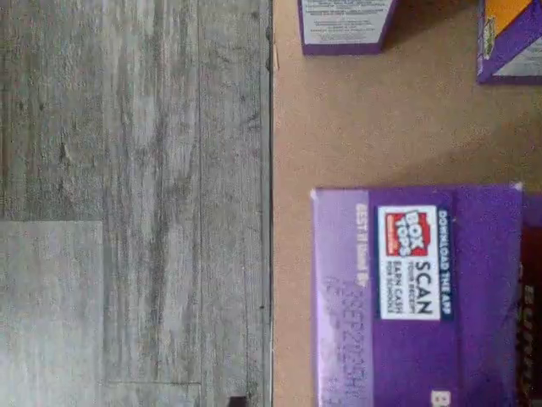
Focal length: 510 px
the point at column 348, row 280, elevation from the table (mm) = 202
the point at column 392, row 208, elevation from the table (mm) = 202
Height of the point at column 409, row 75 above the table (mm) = 0
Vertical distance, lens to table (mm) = 317
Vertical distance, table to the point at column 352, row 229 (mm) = 202
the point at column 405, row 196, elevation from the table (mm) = 202
